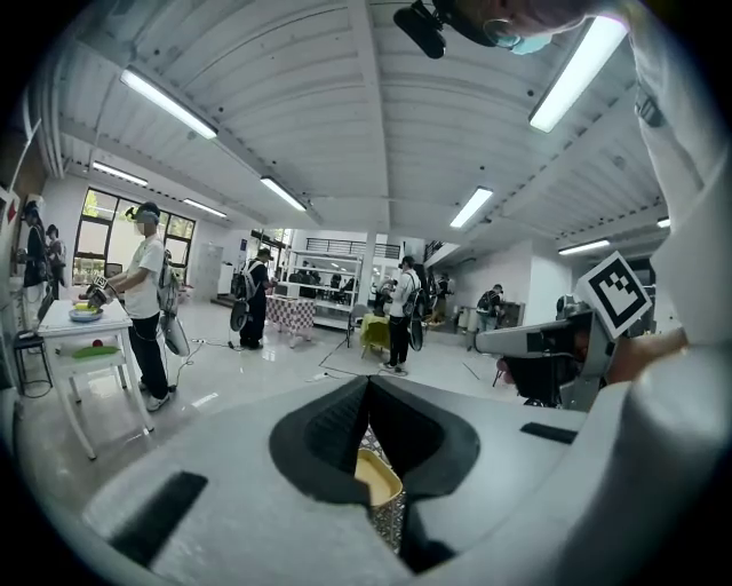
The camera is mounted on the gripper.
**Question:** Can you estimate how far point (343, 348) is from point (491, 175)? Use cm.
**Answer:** 358.0 cm.

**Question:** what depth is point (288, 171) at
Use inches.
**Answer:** 93.3 in.

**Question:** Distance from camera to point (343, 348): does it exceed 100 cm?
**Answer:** Yes.

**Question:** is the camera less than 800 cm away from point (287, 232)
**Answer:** Yes.

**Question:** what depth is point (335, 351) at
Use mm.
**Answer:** 2816 mm.

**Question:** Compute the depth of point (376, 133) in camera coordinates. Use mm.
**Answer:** 1406 mm.

